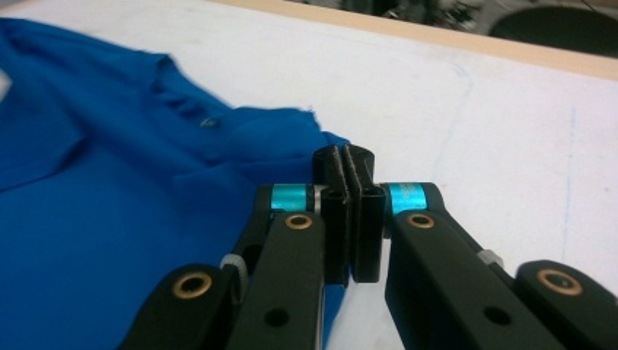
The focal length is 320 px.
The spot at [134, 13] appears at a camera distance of 41 cm.
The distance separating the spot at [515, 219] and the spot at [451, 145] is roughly 6 cm.
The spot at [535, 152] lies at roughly 20 cm from the camera.
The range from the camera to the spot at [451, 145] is 21 cm.
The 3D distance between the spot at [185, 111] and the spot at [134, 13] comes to 28 cm.
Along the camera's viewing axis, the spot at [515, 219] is 17 cm out.
